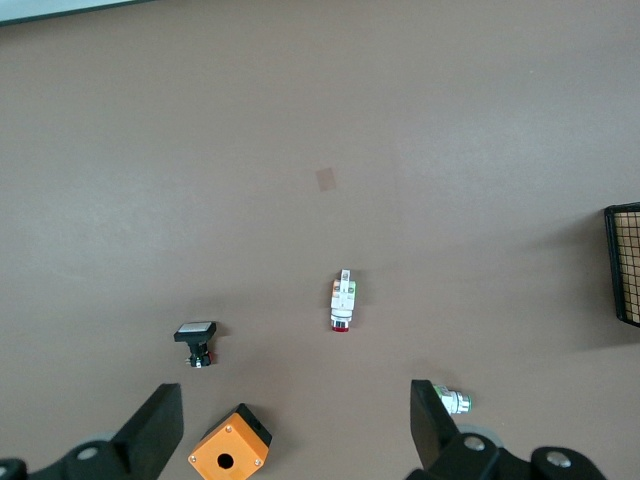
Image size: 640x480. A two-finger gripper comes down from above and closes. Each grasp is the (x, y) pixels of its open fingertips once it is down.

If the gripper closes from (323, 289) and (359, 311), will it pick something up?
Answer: Yes

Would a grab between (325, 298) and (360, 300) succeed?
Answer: Yes

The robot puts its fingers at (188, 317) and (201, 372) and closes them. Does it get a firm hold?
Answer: Yes

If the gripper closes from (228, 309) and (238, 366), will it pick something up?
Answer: No

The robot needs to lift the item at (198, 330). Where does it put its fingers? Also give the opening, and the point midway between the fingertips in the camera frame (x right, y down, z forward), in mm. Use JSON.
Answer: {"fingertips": [[169, 341], [229, 335]], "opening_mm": 89, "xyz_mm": [-176, 134, 550]}

